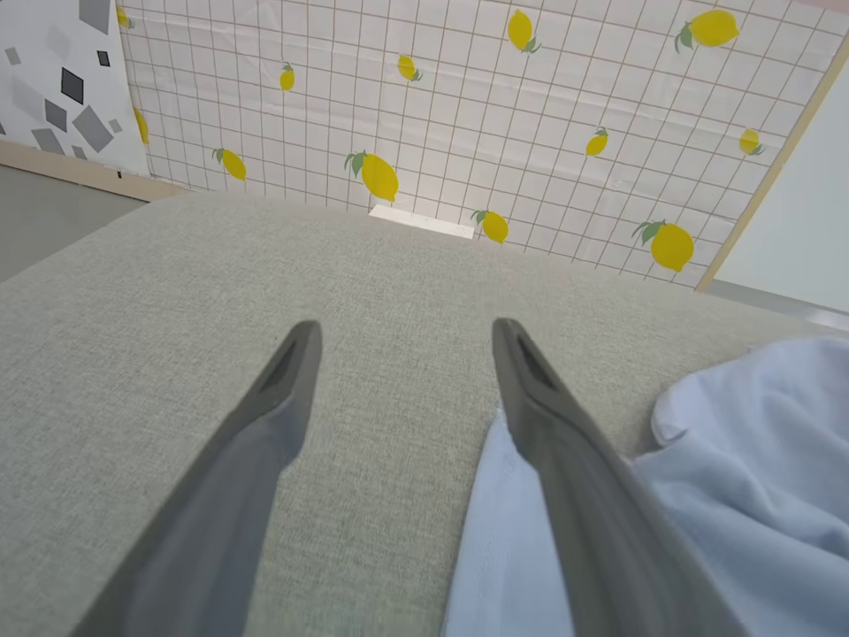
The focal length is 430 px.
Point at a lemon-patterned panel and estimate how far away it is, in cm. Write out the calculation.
Location: (487, 115)
Edge pixels: (149, 144), (784, 144)
Apparent size = 784 - 149 = 635 px
True size ~ 124.7 cm
Depth = focal length * true size / apparent size = 430 * 124.7 / 635 = 84.4 cm
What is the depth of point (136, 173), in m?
1.047
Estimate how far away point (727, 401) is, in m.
0.229
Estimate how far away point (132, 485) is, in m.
0.171
